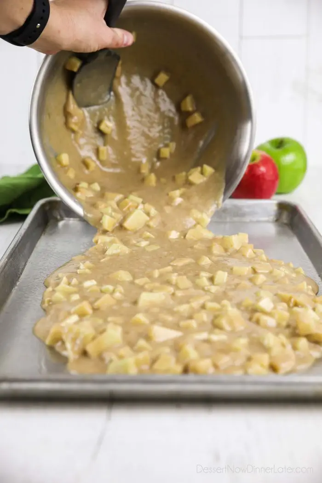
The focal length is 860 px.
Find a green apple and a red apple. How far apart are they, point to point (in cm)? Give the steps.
Green apple: at (286, 162), depth ≈ 109.4 cm
Red apple: at (258, 178), depth ≈ 104.5 cm
Difference in the image plane ≈ 4.8 cm
Depth difference = 109.4 - 104.5 = 4.9 cm
Total distance = sqrt(difference in the image plane^2 + depth difference^2) = sqrt(4.8^2 + 4.9^2) = 6.9 cm
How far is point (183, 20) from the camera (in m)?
0.897
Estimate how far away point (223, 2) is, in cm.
113.9
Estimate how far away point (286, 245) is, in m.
0.949
